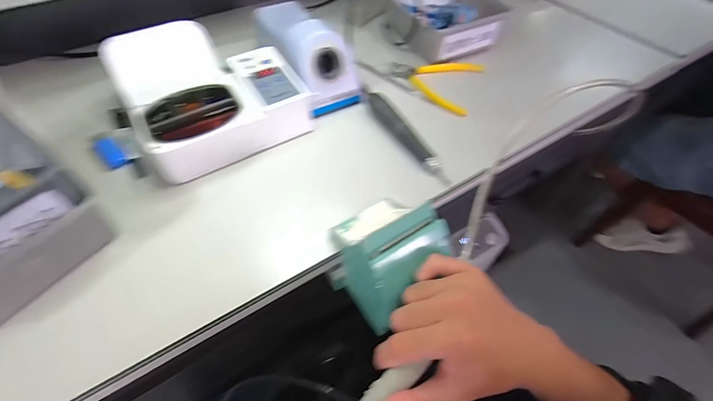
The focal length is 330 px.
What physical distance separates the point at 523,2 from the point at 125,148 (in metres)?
0.841

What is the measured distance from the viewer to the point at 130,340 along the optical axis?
342 millimetres

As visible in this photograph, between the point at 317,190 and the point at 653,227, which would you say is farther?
the point at 653,227

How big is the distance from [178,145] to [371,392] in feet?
1.038

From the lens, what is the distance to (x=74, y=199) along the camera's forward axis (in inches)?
11.52

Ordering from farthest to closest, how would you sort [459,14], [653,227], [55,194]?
[653,227], [459,14], [55,194]

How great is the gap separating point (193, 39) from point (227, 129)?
6.40 inches

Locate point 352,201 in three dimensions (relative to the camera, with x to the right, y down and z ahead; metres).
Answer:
(-0.005, 0.001, 0.441)

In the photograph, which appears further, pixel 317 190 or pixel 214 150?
pixel 317 190

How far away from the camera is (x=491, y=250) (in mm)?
1024

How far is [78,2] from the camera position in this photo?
1.796 feet

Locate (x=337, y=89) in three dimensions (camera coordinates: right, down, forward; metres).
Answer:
(-0.026, -0.151, 0.450)

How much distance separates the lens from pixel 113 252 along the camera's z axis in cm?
35.0

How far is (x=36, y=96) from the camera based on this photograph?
0.506 metres

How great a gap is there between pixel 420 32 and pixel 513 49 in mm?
479

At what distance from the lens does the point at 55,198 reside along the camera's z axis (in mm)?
280

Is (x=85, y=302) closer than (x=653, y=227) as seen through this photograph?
Yes

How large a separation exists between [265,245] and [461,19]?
1.469ft

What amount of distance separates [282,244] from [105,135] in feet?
0.860

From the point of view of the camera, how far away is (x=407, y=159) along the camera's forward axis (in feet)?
1.382

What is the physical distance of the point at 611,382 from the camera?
0.291 m

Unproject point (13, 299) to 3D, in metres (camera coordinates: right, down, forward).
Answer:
(-0.299, 0.087, 0.289)

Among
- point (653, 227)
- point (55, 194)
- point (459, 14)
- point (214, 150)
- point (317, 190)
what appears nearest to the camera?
point (55, 194)
